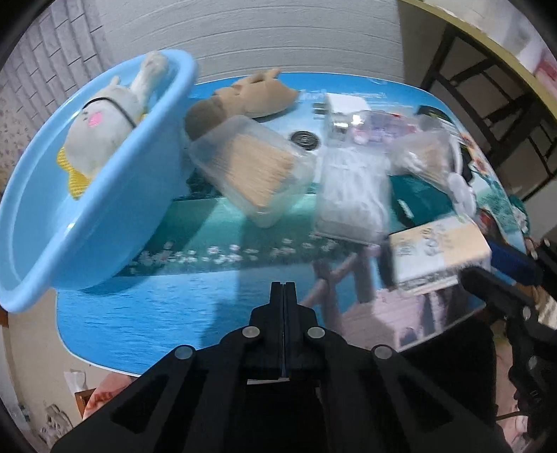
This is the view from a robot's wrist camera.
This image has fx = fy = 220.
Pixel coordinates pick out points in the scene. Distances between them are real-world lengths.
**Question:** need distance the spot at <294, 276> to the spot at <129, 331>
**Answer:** ~5.3in

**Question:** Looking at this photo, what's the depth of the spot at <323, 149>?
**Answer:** ~7.3in

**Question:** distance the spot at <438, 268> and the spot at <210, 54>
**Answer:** ~29.3in

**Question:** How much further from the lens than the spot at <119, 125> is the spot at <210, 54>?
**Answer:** ~14.8in

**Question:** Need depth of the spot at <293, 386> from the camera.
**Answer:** ~4.3in

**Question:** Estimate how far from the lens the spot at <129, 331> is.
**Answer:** ~4.8in

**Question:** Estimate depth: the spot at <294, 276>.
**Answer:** ~5.5in

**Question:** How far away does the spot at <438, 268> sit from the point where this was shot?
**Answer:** ~4.0in

